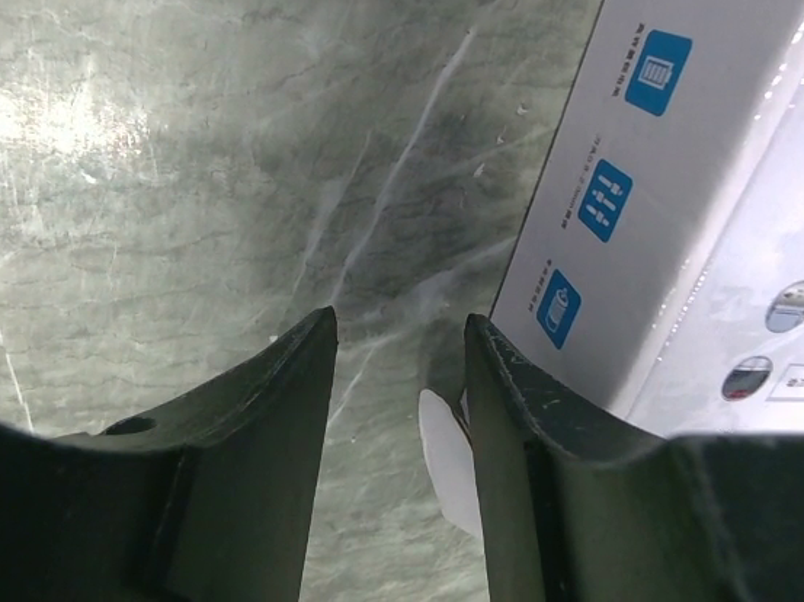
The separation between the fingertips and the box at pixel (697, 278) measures 2.8 in.
